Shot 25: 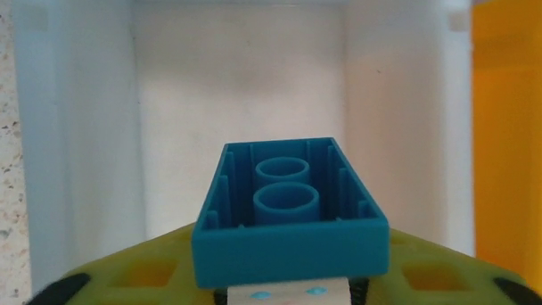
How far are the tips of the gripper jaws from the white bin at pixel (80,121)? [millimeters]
64 millimeters
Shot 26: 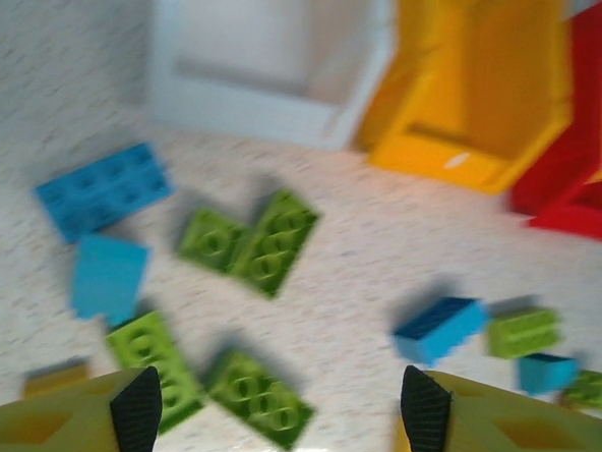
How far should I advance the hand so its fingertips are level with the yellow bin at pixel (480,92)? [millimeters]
272 millimeters
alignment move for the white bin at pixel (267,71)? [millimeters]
12 millimeters left / 55 millimeters up
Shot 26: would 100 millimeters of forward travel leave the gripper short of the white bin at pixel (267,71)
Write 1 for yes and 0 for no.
1
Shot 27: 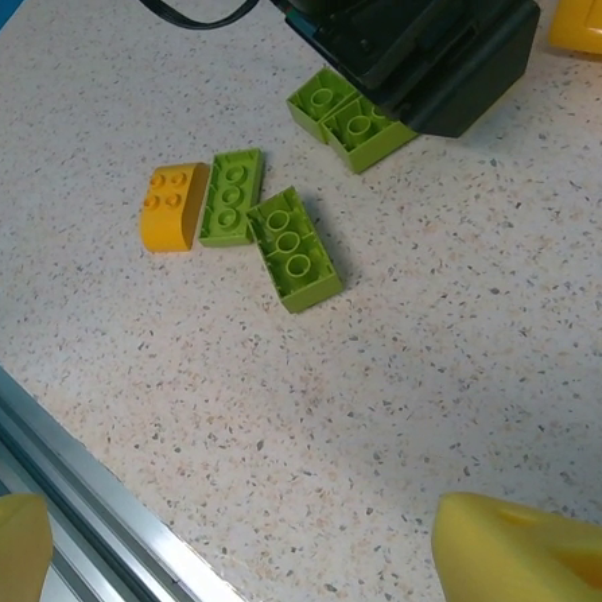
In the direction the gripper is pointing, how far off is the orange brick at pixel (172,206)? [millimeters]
256 millimeters
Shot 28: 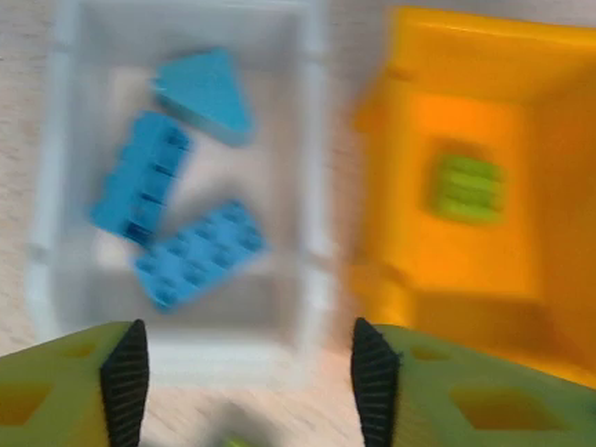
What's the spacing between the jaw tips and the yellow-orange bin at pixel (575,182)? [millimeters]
245 millimeters
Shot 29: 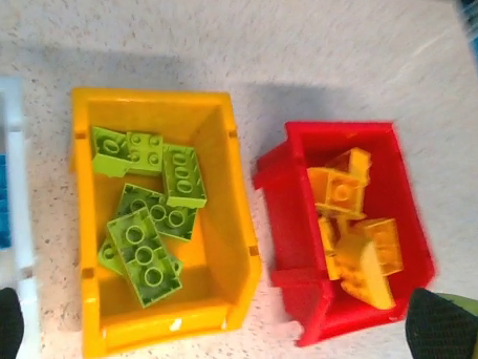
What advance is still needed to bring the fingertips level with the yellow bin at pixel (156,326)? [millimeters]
133 millimeters
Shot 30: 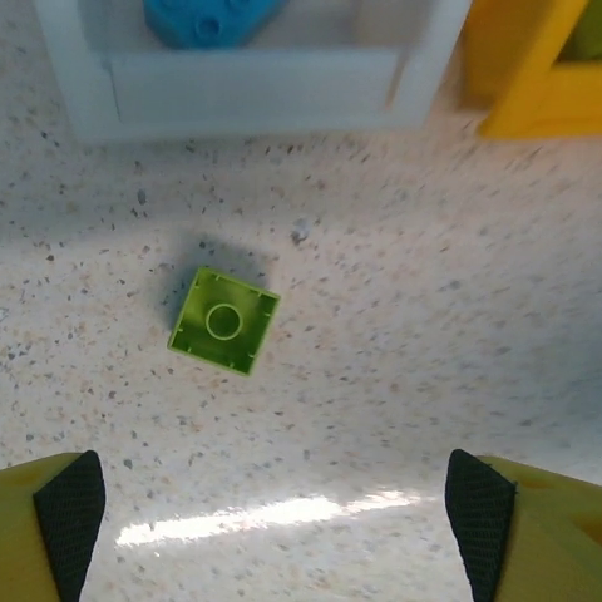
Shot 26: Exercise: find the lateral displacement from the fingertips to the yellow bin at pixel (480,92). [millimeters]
158 millimeters right
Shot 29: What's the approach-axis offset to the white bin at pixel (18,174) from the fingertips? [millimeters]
146 millimeters
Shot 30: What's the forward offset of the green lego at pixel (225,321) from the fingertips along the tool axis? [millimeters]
86 millimeters
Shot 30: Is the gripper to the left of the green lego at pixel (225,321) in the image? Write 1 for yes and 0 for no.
0
